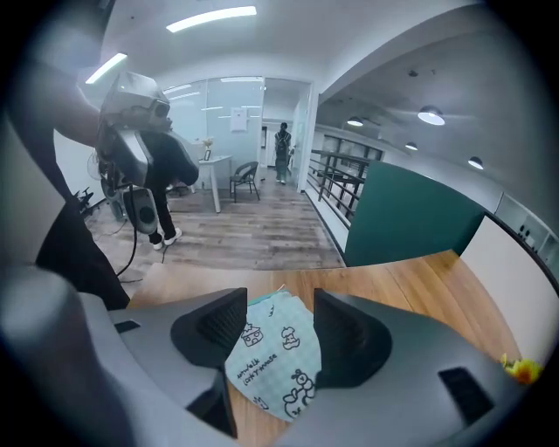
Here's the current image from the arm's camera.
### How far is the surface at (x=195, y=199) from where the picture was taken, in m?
approximately 2.224 m

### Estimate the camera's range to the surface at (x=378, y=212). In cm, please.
approximately 73.9 cm

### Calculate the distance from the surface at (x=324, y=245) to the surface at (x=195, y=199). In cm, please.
approximately 236.3 cm

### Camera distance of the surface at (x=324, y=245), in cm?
approximately 148.7 cm

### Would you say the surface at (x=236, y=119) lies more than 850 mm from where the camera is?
yes

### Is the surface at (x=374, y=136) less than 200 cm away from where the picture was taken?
no

